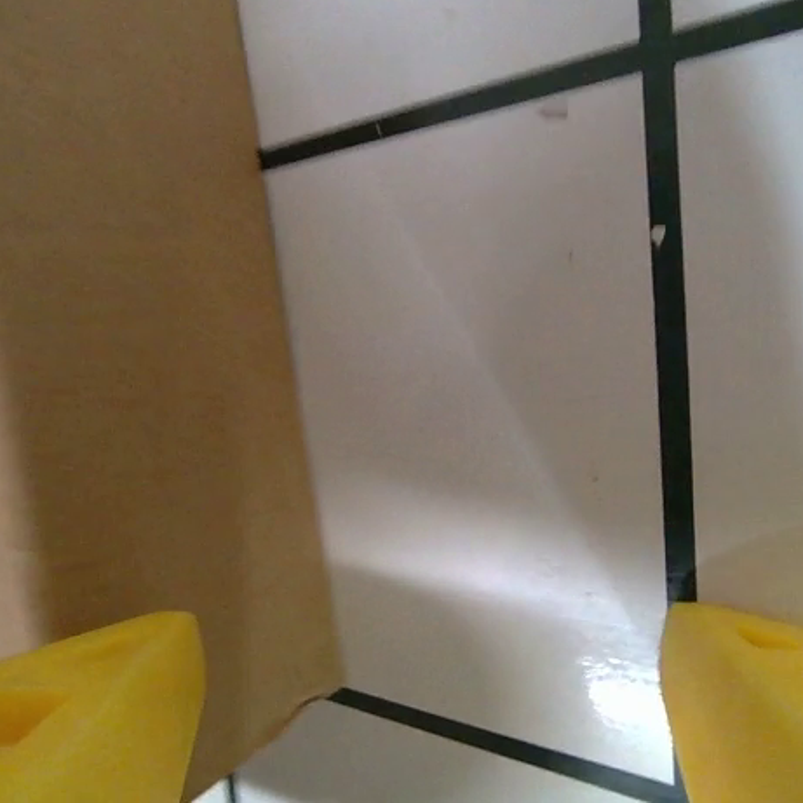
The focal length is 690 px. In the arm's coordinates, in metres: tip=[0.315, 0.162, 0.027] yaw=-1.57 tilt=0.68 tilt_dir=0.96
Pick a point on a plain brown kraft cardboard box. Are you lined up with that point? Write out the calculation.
Plain brown kraft cardboard box: pixel (84, 462)
Going straight down, the gripper lands at: (493, 600)
Offset right in the image ≈ -0.044 m
Offset up in the image ≈ 0.025 m
Image right, in the arm's axes = (cos(yaw), sin(yaw)) = (cos(-1.57), sin(-1.57)) = (0.001, -1.000)
Image up, in the arm's axes = (-sin(yaw), cos(yaw)) = (1.000, 0.001)
Move = offset right × image right + offset up × image up = -0.044 × (0.001, -1.000) + 0.025 × (1.000, 0.001) = (0.025, 0.044) m
Target = tip + move = (0.315, 0.162) + (0.025, 0.044) = (0.340, 0.206) m
Length of the move = √(0.025² + 0.044²) = 0.051 m
Lined up (within 0.02 m)? 0.051 ≥ 0.02, so no
